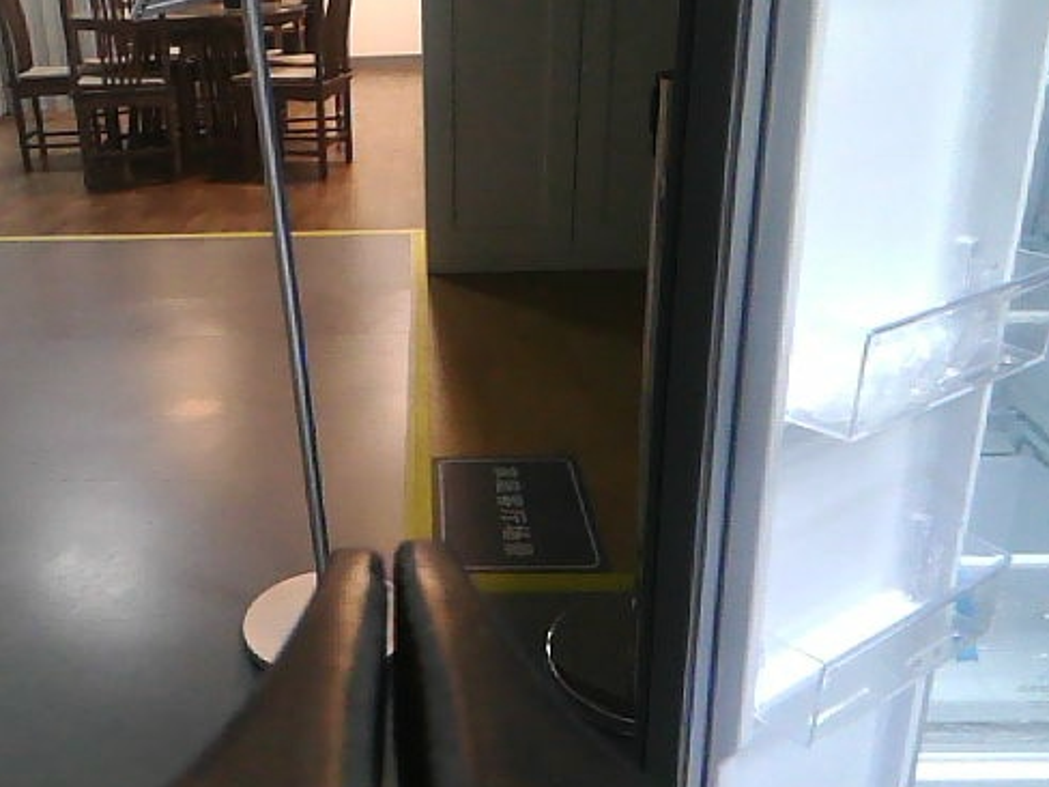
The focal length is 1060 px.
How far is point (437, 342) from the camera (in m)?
2.898
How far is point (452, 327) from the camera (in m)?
3.005
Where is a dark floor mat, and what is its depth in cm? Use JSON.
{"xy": [514, 514], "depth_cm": 201.3}
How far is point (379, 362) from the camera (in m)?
2.790
